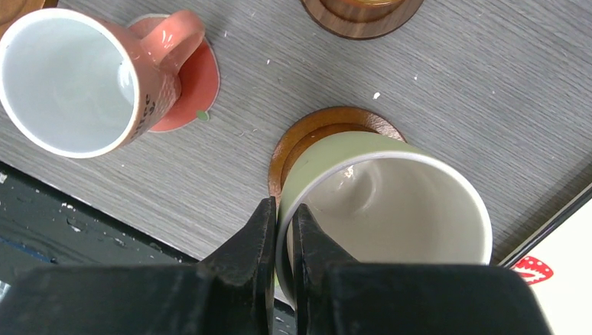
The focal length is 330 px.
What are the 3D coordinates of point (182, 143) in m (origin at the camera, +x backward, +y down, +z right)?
(-0.253, -0.018, -0.087)

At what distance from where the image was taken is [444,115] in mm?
241

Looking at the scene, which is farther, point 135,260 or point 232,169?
point 135,260

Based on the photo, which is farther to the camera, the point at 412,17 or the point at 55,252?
the point at 55,252

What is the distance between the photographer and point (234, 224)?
27.1cm

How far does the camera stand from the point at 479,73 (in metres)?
0.23

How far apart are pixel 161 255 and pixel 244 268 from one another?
0.24m

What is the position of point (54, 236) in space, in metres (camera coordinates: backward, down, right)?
(-0.279, 0.060, -0.209)

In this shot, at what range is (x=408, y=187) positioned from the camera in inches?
6.86

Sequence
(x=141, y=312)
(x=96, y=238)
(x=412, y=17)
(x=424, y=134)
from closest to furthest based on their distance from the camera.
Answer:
(x=141, y=312)
(x=412, y=17)
(x=424, y=134)
(x=96, y=238)

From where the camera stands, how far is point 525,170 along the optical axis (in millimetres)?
251

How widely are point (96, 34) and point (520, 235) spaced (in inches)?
12.86

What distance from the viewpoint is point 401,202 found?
0.18m

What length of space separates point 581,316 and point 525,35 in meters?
0.24

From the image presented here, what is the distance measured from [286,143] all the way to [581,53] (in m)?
0.21

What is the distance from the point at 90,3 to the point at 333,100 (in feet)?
0.60

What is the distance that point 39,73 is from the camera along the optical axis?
6.48 inches

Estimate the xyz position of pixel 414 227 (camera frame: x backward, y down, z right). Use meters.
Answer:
(-0.168, 0.031, 0.060)

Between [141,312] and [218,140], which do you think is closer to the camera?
[141,312]

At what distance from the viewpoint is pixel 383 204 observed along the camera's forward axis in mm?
193

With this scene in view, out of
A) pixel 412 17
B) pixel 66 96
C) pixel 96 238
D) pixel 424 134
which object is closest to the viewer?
pixel 66 96

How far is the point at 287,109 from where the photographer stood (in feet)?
0.80

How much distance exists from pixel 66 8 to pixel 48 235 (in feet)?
0.61
